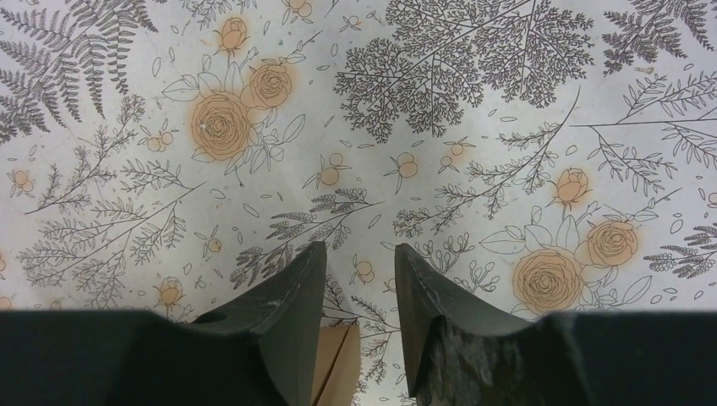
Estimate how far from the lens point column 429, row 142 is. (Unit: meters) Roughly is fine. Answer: About 0.21 m.
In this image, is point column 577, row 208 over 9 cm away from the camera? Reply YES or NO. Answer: YES
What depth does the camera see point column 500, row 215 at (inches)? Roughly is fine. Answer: 8 in, roughly.
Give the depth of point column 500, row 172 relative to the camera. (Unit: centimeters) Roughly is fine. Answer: Around 21 cm.
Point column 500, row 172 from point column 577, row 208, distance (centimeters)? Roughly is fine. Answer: Around 5 cm.
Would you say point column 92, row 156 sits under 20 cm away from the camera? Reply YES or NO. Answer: NO
